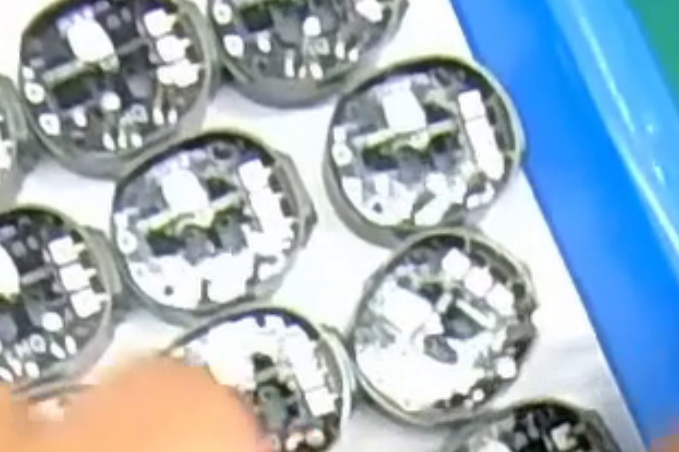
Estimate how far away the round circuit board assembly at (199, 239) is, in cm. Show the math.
Edges: (118, 257), (305, 190)
Real size ~ 2.9 cm
Size in the image = sqrt((305 - 118)**2 + (257 - 190)**2) = 199 px
Focal length ~ 1400 px
Depth = focal length * real size / size in the image = 1400 * 2.9 / 199 = 20.4 cm
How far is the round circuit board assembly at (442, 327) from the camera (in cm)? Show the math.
Edges: (441, 229), (441, 425)
Real size ~ 2.9 cm
Size in the image = 425 - 229 = 196 px
Depth = focal length * real size / size in the image = 1400 * 2.9 / 196 = 20.7 cm
